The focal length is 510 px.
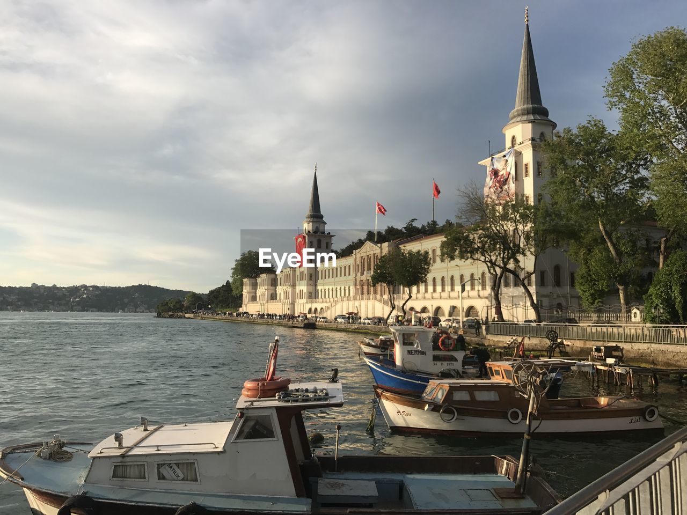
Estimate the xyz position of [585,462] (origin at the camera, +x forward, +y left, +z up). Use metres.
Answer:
(14.98, -7.14, -6.06)

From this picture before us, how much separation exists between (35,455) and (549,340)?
111ft

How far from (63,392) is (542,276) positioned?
48.6m

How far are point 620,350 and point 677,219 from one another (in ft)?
30.2

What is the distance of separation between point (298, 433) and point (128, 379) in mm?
25276

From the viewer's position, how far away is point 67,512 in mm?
7961

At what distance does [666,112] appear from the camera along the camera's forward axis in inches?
1235

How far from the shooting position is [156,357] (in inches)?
1791

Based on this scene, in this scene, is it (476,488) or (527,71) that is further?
(527,71)

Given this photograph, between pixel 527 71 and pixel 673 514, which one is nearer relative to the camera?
pixel 673 514

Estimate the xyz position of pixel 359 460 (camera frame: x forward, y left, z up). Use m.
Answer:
(10.53, -0.34, -4.20)

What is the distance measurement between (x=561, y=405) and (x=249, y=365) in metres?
26.1

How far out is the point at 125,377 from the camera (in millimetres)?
32281

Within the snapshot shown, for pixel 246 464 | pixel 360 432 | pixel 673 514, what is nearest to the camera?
pixel 673 514

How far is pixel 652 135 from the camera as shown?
31.1 m

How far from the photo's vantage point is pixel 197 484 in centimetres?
864

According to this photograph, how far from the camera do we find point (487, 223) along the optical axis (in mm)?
48219

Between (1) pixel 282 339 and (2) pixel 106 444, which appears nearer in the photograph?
(2) pixel 106 444

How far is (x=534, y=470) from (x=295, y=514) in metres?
4.88

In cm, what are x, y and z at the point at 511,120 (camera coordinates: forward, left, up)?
(6244, -2063, 1680)

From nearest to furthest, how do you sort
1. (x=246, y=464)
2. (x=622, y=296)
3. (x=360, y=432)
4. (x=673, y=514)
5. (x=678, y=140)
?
(x=673, y=514) → (x=246, y=464) → (x=360, y=432) → (x=678, y=140) → (x=622, y=296)

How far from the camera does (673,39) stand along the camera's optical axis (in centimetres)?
3005

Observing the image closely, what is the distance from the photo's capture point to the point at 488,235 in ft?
153
